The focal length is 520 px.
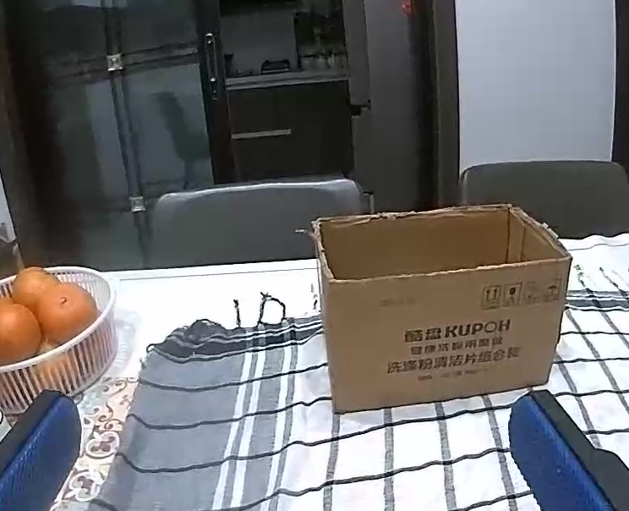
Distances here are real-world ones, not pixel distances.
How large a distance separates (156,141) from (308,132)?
77.12 inches

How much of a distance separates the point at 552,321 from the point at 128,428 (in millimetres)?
429

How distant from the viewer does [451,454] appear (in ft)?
1.431

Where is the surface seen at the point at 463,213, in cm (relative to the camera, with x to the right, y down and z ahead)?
(16.9, -4.7, 57.1)

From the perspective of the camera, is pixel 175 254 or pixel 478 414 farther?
pixel 175 254

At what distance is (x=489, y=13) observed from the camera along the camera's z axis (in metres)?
1.420

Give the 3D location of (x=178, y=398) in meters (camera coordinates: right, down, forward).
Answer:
(-0.145, 0.155, 0.533)

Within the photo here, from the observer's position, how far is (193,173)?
1.751m

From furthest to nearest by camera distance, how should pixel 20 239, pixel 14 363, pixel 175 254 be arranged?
pixel 20 239 → pixel 175 254 → pixel 14 363

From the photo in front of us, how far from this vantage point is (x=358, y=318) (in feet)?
1.480

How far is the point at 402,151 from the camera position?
183.7 cm

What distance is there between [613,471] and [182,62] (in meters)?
1.711

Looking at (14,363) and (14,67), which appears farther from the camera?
(14,67)

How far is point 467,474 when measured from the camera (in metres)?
0.412

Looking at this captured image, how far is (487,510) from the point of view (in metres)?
0.372

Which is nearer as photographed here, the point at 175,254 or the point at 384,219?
the point at 384,219

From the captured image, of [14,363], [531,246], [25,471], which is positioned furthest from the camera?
[531,246]

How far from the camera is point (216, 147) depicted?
1.682 meters

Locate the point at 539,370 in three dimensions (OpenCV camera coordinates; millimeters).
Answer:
(235, 120, 496)

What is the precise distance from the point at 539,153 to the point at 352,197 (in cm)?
106.3

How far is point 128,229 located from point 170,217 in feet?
3.514

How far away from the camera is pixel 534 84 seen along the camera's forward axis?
151.2 cm

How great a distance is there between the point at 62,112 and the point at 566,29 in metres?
1.741
